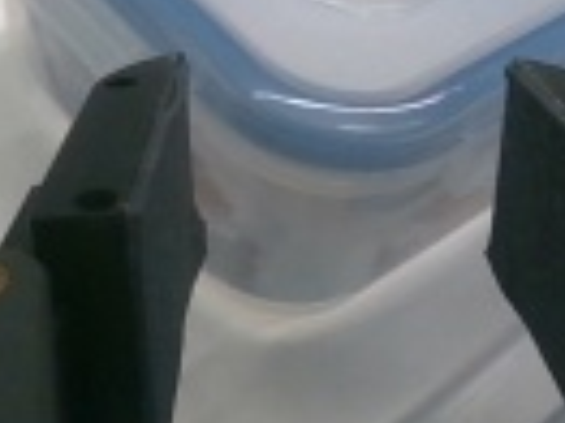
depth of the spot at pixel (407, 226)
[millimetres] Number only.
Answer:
139
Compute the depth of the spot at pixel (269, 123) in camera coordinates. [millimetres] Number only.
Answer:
115
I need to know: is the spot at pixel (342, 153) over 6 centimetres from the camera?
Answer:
Yes.
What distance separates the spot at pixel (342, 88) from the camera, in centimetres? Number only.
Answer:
11.9
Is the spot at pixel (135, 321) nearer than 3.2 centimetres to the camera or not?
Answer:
No.
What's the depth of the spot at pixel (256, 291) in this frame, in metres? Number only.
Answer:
0.142
